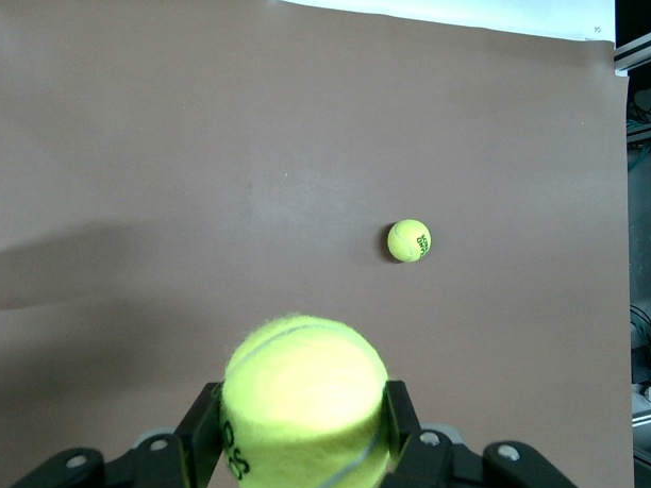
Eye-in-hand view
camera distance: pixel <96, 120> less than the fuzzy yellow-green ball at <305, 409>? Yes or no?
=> no
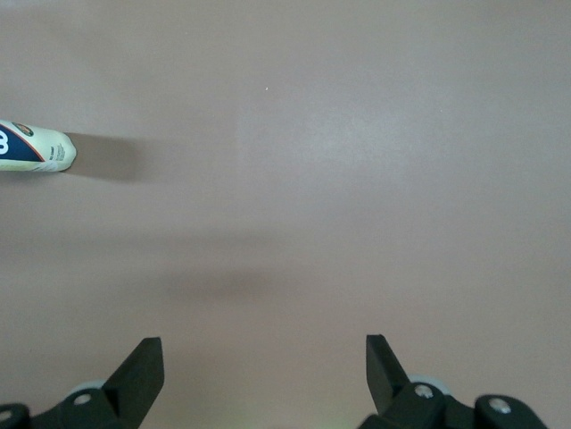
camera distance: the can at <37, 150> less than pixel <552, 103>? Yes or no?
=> yes
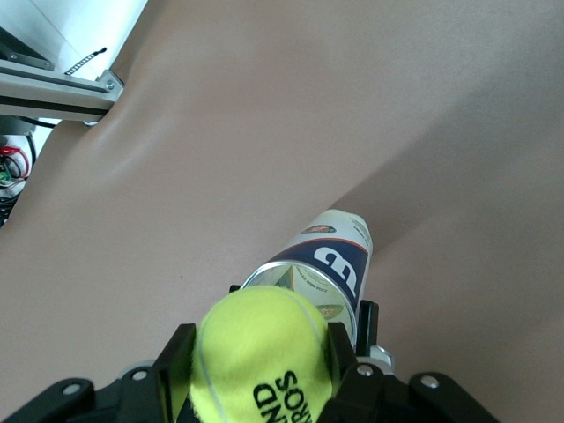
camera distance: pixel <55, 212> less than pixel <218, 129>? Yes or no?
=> no
